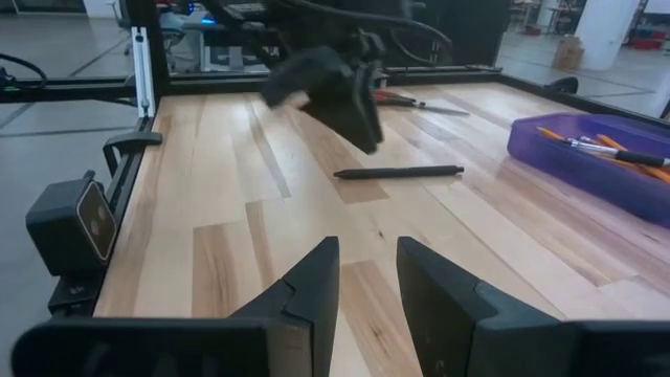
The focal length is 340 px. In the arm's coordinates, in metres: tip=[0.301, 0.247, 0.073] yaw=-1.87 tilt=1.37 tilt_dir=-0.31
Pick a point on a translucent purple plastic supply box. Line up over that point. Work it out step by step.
Translucent purple plastic supply box: pixel (631, 190)
Spot straight below the gripper: below the image
Error right in the image ≈ 0.276 m
Error up in the image ≈ 0.187 m
Image right, in the arm's axes = (cos(yaw), sin(yaw)) = (cos(-1.87), sin(-1.87)) = (-0.295, -0.956)
Image up, in the arm's axes = (-sin(yaw), cos(yaw)) = (0.956, -0.295)
Move = error right * image right + error up * image up = 0.276 * (-0.295, -0.956) + 0.187 * (0.956, -0.295) = (0.097, -0.319) m
Target = tip + move = (0.301, 0.247) + (0.097, -0.319) = (0.398, -0.072) m
Length of the move = sqrt(0.097^2 + (-0.319)^2) = 0.333 m
Lined up already (within 0.02 m)? 0.333 >= 0.02, so no
